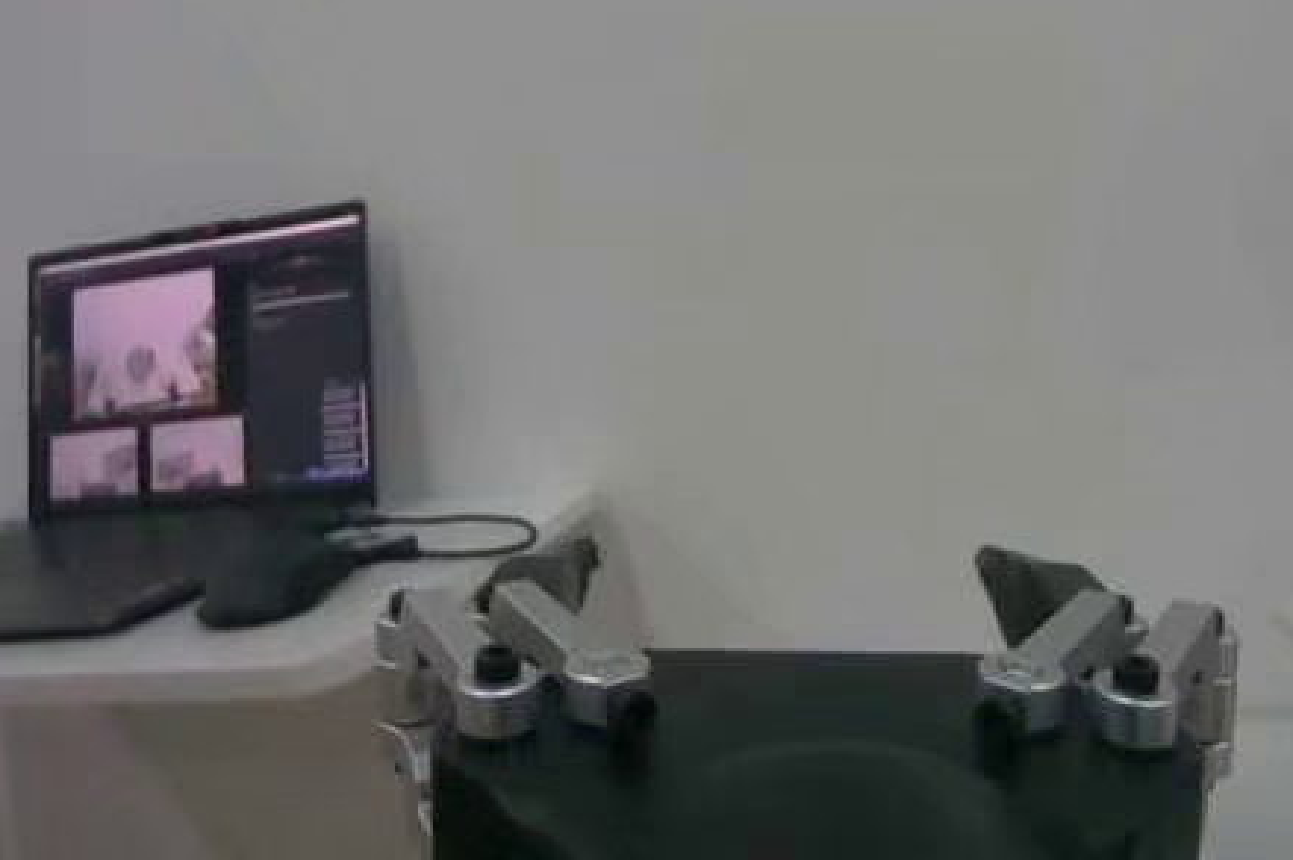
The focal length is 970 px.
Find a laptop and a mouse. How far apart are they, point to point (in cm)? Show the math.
Laptop: pixel (201, 363), depth ≈ 85.2 cm
Mouse: pixel (287, 566), depth ≈ 55.9 cm
Difference in the image plane ≈ 24.2 cm
Depth difference = 85.2 − 55.9 = 29.3 cm
Total distance = √(difference in the image plane² + depth difference²) = √(24.2² + 29.3²) = 38.0 cm
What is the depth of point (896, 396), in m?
0.743
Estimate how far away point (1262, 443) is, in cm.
67.8
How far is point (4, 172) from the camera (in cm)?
95.5
